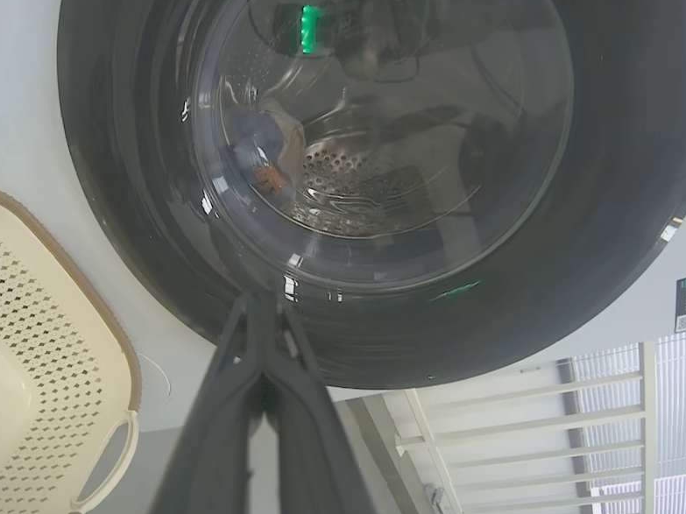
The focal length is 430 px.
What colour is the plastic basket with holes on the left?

Cream

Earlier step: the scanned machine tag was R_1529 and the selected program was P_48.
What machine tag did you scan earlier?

R_1529

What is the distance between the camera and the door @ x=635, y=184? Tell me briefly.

It's roughly 13.4 in from the lens.

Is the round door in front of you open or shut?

Shut

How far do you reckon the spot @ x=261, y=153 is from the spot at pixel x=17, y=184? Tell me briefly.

Looks like 9.8 in.

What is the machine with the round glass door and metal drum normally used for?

It is normally used for washing laundry.

